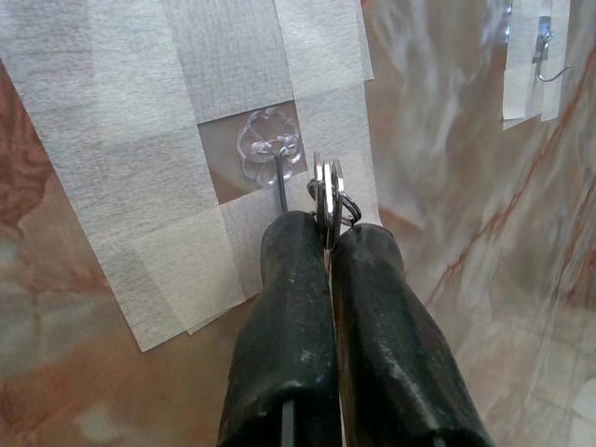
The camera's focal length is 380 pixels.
(1) Give me the depth of pixel column 188, row 280.
(A) 6.6 centimetres
(B) 10.3 centimetres
Solution: B
(2) Tell me if pixel column 76, row 83 is farther away than pixel column 287, row 132.
(A) Yes
(B) No
Solution: B
(3) Give me the range from the camera to pixel column 334, row 155.
(A) 54.7 centimetres
(B) 26.3 centimetres
(C) 12.6 centimetres
Solution: C
(4) What distance separates pixel column 87, row 107 from the camera?
(A) 7.9 centimetres
(B) 14.1 centimetres
(C) 25.1 centimetres
(D) 44.8 centimetres
Solution: A
(5) Quick one: depth of pixel column 30, row 124?
(A) 7.4 centimetres
(B) 3.8 centimetres
Solution: A
